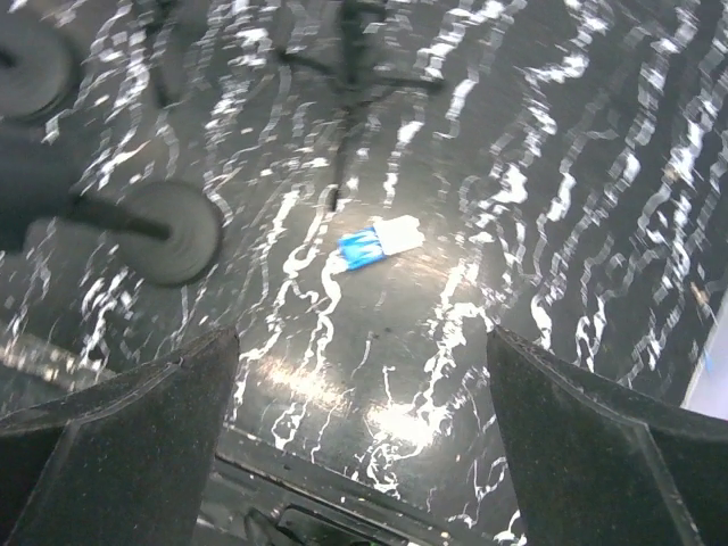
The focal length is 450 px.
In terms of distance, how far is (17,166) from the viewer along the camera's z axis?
211 millimetres

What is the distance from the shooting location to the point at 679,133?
478 mm

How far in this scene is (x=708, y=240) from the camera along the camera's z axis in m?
0.475

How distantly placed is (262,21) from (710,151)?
0.502 metres

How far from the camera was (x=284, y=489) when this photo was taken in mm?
463

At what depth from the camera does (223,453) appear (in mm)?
463

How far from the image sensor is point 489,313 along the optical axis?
0.467 m

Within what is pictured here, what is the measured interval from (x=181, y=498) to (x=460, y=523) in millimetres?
436

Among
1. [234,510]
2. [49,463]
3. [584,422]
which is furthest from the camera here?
[234,510]

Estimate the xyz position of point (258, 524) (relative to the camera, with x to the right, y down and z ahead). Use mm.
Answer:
(-110, 256, 458)

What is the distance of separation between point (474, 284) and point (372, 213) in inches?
5.15

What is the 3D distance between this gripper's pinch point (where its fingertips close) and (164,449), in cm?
7.0

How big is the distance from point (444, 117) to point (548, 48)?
0.138 meters

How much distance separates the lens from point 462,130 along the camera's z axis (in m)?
0.472

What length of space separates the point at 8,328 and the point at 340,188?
37.4cm

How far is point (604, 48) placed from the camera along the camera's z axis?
0.478 m

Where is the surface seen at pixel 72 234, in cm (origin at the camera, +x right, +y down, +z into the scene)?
(-30.4, -4.4, 45.9)

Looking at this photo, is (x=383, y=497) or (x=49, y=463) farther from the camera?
(x=383, y=497)

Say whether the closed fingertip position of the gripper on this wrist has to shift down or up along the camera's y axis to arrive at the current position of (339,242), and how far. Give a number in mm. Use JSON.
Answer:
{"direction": "up", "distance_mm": 53}

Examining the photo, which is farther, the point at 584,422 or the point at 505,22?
the point at 505,22

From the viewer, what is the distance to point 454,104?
472 mm

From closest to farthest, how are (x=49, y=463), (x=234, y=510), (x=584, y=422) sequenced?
(x=49, y=463) → (x=584, y=422) → (x=234, y=510)

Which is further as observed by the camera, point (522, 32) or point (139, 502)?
point (522, 32)

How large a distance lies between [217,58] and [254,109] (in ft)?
0.221

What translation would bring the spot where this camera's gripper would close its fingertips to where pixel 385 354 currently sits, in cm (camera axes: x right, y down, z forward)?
(2.3, 6.0, 31.5)

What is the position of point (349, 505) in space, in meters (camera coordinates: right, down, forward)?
(-0.015, 0.238, 0.463)

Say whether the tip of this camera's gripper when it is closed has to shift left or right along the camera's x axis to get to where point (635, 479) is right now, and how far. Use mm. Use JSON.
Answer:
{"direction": "right", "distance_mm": 43}
